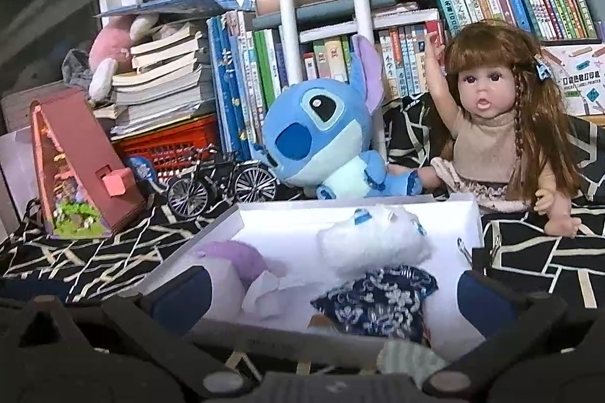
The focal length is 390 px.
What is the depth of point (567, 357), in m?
0.06
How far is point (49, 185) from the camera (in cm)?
54.8
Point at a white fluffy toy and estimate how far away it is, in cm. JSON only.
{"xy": [374, 239], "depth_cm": 30.0}
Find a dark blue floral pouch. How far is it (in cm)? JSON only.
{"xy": [377, 298], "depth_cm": 26.3}
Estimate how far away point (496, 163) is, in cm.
41.9
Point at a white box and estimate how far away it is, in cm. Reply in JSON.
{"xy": [473, 220], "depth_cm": 37.7}
